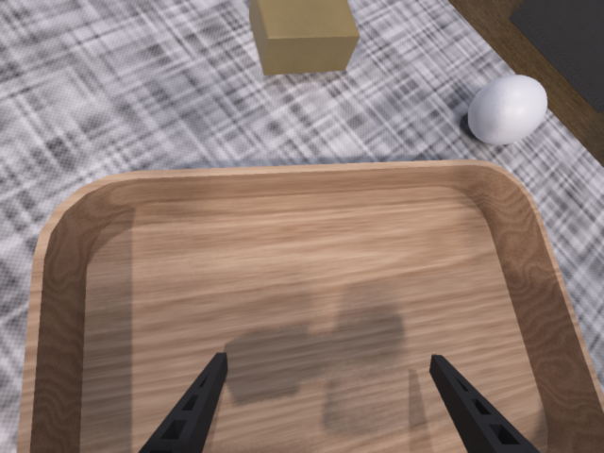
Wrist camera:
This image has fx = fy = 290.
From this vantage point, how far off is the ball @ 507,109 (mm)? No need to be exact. It's about 173 mm away.
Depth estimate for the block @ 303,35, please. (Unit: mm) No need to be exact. The depth is 163 mm.
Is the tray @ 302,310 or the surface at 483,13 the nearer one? The tray @ 302,310 is in front.
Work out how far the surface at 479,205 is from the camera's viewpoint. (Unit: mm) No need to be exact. Its depth is about 186 mm.
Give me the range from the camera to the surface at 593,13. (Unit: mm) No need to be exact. Its depth is about 1470 mm.
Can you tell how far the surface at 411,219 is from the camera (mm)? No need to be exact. The camera is 176 mm from the surface at 411,219.
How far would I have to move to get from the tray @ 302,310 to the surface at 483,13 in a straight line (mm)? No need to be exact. 2309 mm
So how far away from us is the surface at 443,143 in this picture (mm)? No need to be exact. The camera is 200 mm from the surface at 443,143.
